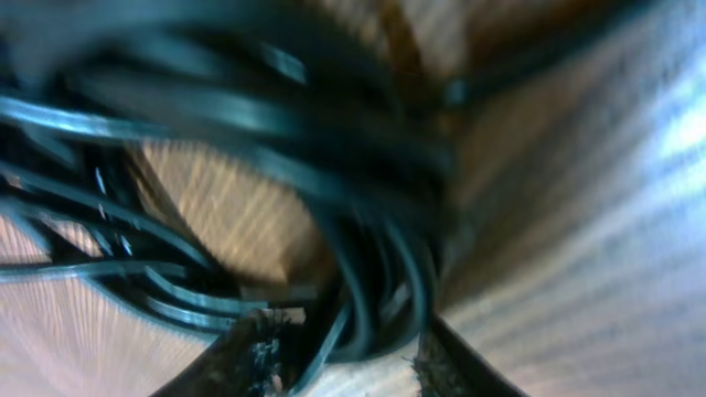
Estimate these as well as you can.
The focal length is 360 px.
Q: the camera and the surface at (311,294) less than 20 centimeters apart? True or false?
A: True
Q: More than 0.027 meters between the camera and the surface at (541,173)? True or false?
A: True
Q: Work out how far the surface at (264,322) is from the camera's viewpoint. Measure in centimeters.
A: 8.6
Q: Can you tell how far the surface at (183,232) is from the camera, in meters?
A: 0.112
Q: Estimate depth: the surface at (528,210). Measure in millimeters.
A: 67
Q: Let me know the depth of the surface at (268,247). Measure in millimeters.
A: 104
